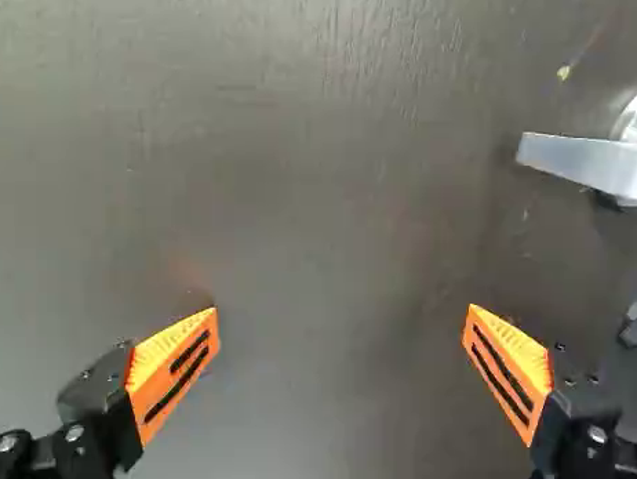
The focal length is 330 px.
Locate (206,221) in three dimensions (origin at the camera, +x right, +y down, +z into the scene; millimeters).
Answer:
(-63, -10, 190)

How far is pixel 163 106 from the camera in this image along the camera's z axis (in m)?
0.161

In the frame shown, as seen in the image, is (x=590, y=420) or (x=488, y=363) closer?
(x=590, y=420)

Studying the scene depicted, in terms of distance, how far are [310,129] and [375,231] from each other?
74 millimetres

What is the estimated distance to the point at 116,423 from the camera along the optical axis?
0.369 ft

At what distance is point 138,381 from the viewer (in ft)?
0.405

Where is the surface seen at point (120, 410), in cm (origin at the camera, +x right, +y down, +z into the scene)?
(-6.7, 5.8, 11.4)

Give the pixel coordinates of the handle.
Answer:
(621, 167)

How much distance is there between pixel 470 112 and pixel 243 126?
0.429 feet

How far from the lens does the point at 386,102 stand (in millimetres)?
182

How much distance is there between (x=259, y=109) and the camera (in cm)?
17.3

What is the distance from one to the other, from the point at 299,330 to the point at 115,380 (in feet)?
0.402

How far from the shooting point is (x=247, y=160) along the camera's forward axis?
0.595 feet

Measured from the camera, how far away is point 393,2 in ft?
0.527

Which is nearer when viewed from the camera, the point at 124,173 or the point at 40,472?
the point at 40,472

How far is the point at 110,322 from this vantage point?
7.75 inches

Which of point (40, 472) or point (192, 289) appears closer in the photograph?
point (40, 472)

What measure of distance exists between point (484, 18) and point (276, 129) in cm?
12.5
